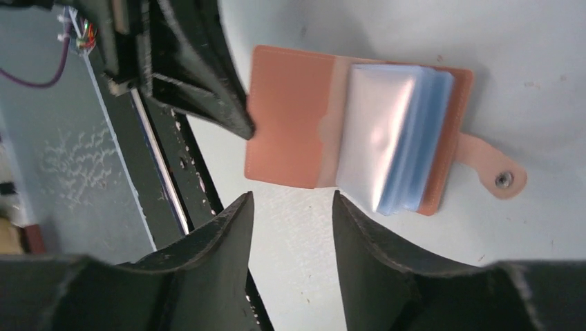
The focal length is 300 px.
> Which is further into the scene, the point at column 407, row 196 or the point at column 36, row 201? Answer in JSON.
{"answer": "point at column 36, row 201"}
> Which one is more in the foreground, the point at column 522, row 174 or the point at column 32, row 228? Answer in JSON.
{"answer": "point at column 522, row 174"}
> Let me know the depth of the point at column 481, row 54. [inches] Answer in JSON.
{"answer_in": 7.8}
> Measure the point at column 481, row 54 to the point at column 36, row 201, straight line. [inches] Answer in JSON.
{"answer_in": 29.0}
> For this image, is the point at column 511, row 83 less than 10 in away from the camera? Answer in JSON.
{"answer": true}
